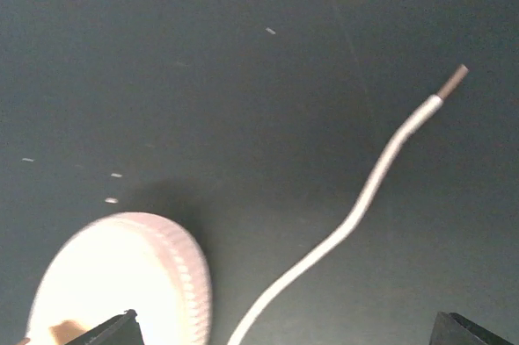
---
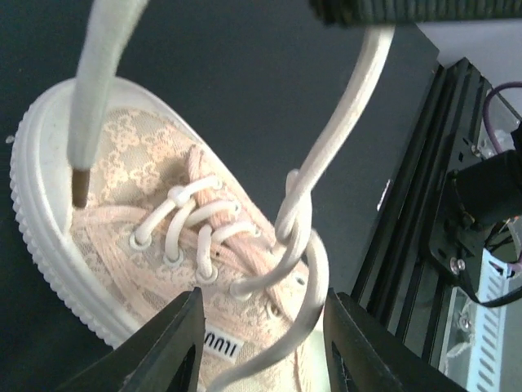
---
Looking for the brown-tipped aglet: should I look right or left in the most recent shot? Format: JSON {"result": "left"}
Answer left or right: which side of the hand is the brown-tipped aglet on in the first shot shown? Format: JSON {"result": "right"}
